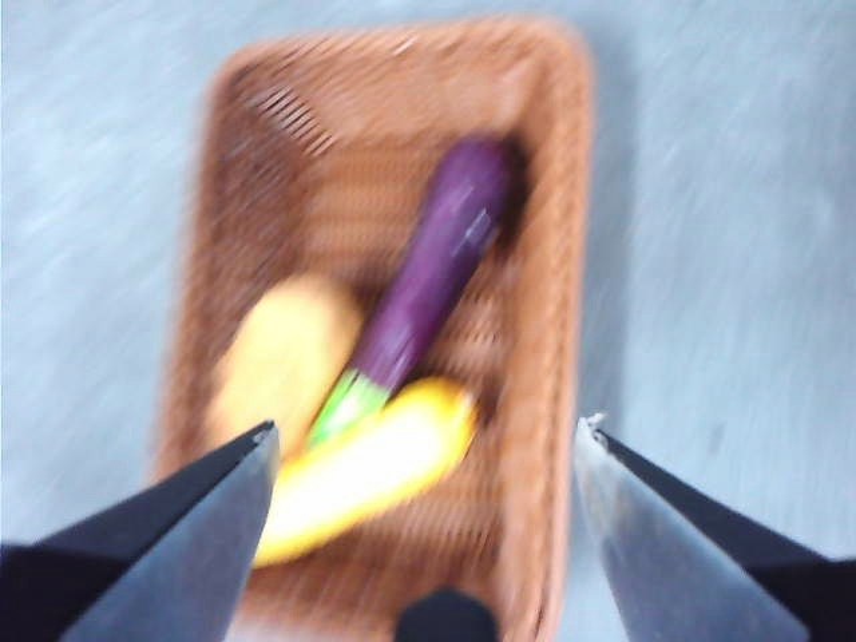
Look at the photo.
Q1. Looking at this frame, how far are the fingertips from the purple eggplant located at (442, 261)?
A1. roughly 147 millimetres

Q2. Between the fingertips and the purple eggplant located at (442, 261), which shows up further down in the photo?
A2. the fingertips

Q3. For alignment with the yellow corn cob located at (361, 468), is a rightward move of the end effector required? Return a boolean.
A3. false

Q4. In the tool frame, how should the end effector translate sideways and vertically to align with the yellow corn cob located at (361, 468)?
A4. 34 millimetres to the left, 89 millimetres down

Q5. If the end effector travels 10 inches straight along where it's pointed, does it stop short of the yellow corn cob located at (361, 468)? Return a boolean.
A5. false

